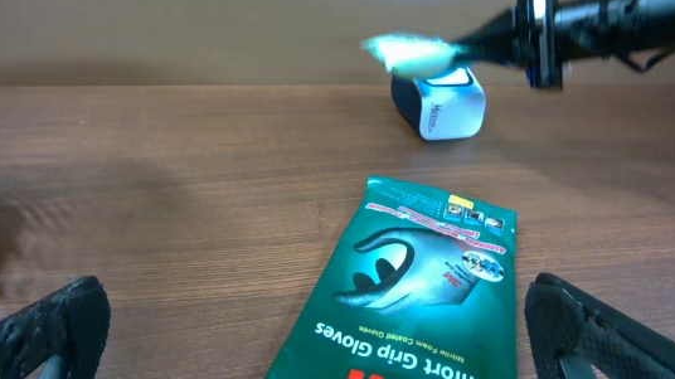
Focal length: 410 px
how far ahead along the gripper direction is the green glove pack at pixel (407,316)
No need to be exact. 12 cm
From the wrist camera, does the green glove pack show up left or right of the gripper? right
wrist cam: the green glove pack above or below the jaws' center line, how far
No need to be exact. 13 cm down
